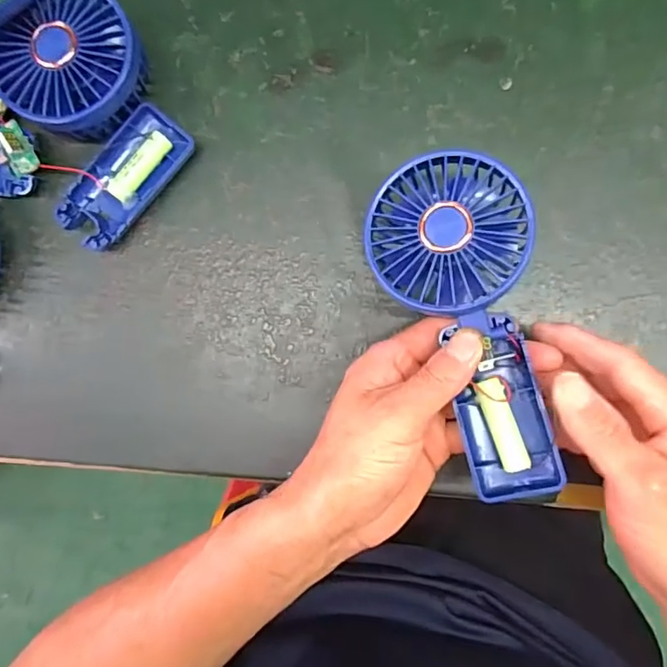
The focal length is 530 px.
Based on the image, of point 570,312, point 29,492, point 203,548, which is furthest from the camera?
point 29,492

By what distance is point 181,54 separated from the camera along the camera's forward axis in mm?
347

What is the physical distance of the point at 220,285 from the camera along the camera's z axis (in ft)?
1.114

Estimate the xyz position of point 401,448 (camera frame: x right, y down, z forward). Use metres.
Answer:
(0.033, 0.055, 0.259)

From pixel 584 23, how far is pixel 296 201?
215 millimetres

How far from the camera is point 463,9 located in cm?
33.6

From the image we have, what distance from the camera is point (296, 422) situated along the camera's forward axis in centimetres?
33.1

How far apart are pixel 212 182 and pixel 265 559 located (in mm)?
229

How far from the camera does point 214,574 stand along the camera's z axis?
11.19 inches

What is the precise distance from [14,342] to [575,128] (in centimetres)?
38.1

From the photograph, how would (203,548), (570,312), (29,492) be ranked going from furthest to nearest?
(29,492)
(570,312)
(203,548)

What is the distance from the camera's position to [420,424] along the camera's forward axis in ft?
0.861

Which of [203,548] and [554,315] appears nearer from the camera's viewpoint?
[203,548]

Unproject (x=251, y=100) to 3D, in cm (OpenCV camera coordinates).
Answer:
(-5.3, -15.2, 34.3)

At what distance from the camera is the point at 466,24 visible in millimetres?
335

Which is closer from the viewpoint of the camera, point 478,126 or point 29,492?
point 478,126

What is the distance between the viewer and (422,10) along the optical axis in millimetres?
336

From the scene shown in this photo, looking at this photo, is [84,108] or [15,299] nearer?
[84,108]

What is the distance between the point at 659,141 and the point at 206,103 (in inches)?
11.35

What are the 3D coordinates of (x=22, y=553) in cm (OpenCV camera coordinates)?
(-65.9, 46.5, 115.4)

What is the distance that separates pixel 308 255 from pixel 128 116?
0.471 feet

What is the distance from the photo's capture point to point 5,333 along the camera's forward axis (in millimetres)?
346

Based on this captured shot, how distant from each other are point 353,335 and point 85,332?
17.1cm
